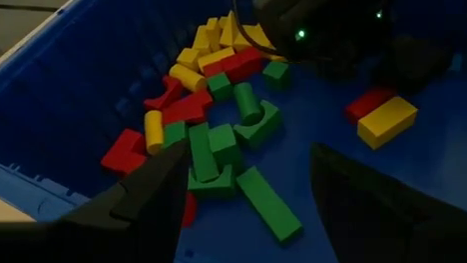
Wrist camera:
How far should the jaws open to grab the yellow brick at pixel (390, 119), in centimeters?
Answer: 3.7 cm.
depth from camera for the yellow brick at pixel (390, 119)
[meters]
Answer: 0.376 m.
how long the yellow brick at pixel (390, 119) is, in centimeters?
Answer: 6.9 cm.
